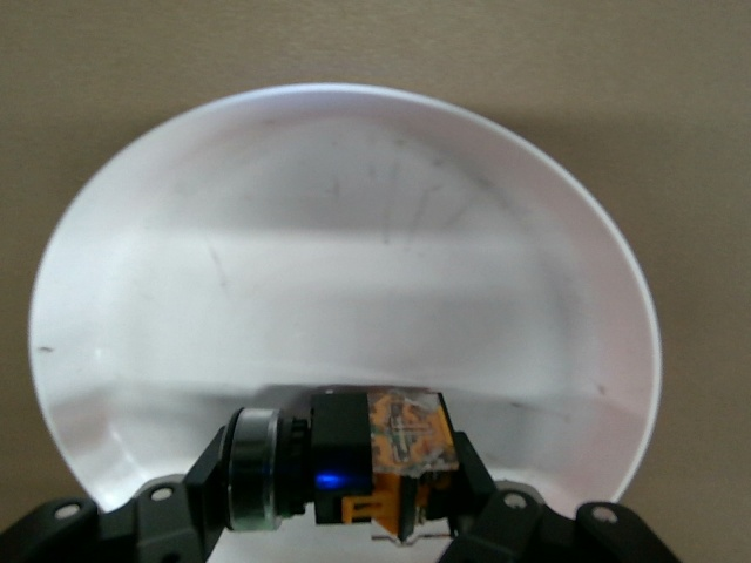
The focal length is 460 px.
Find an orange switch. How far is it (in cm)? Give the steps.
Location: (381, 446)
Edge pixels: (388, 531), (422, 391)
Span in pixels = √((422 − 388)² + (531 − 391)²) = 144 px
True span ≈ 4.1 cm
Depth = focal length × true span / span in pixels = 460 × 4.1 / 144 = 13.1 cm
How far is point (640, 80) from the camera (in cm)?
11.8
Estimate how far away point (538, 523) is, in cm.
10.0
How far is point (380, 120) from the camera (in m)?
0.115
